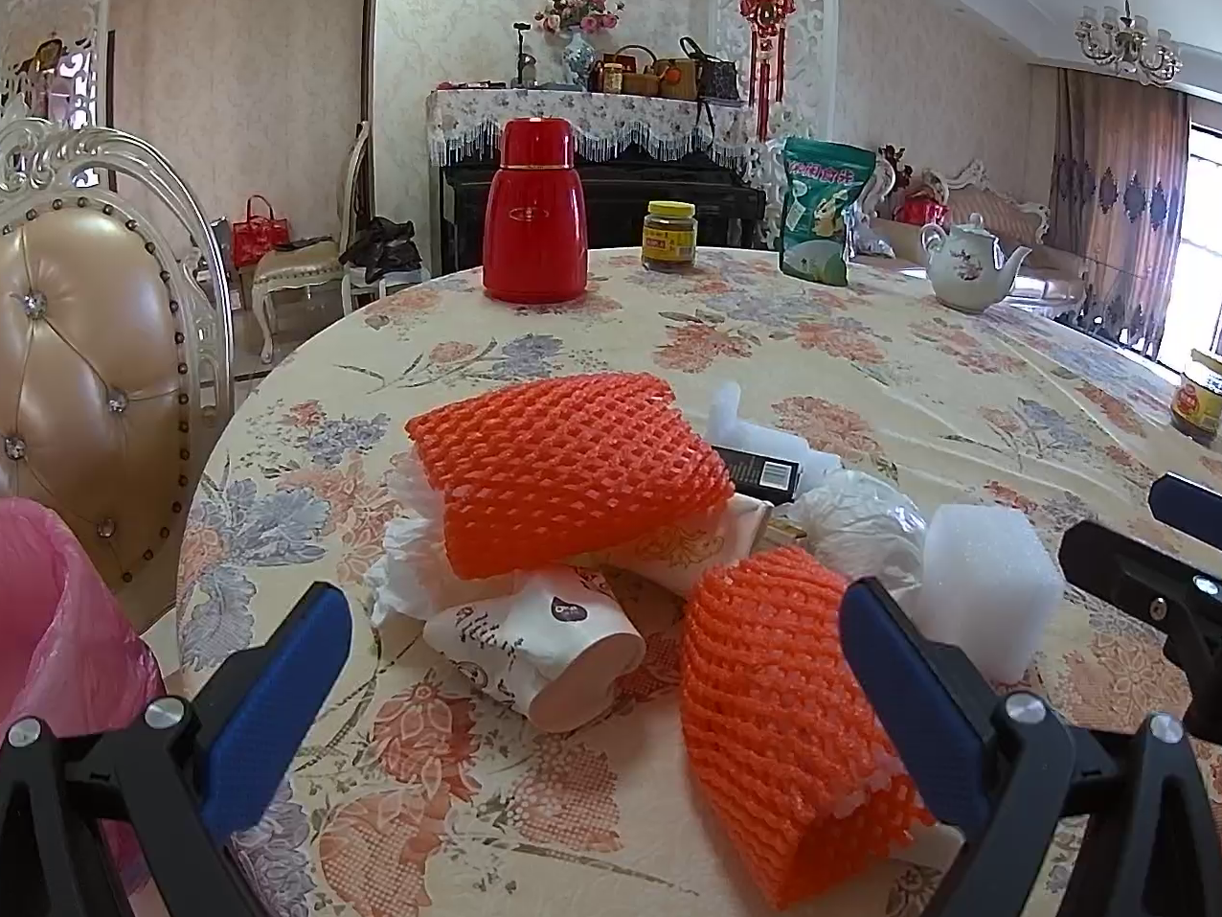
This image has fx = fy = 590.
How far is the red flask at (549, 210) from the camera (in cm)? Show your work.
Physical size ≈ 12.3 cm
Opposite edges: (486, 210), (584, 210)
Apparent size = 584 - 486 = 98 px
Distance from the camera = focal length × physical size / apparent size = 590 × 12.3 / 98 = 74.1 cm
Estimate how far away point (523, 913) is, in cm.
13.7
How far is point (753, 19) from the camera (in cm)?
240.5
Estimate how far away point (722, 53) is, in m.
2.67
